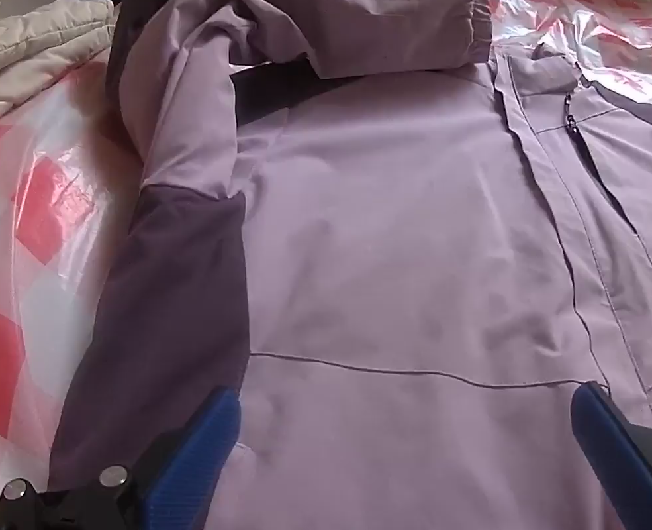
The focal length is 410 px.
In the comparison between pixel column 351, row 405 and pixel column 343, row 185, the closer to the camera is pixel column 351, row 405.
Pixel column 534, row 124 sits 0.31 m from the camera.
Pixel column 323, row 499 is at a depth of 0.15 m.
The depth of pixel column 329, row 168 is 0.28 m.
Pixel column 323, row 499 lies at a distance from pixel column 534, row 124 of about 0.33 m.
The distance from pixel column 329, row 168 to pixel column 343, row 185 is 0.02 m.
